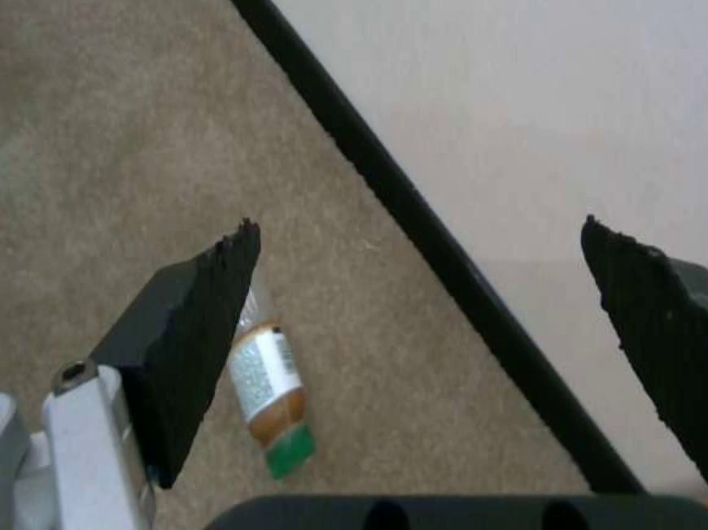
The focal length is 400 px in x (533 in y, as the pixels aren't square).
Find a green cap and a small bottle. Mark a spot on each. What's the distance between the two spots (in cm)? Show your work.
Green cap: pixel (294, 447), depth ≈ 32.1 cm
Small bottle: pixel (264, 374), depth ≈ 32.9 cm
Offset in the image plane ≈ 5.0 cm
Depth offset = 32.9 − 32.1 = 0.8 cm
Straight-line distance = √(offset in the image plane² + depth offset²) = √(5.0² + 0.8²) = 5.1 cm
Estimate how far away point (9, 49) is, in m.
0.39
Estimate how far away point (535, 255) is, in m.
0.40
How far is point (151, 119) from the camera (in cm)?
42.1
